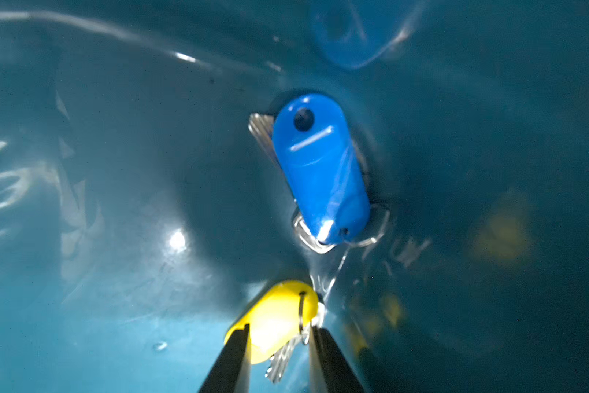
Sideways and up-down adjustment to point the claw at the blue tag at (314, 149)?
A. 1.2 cm right, then 6.8 cm down
B. 1.2 cm right, then 6.8 cm up
Answer: B.
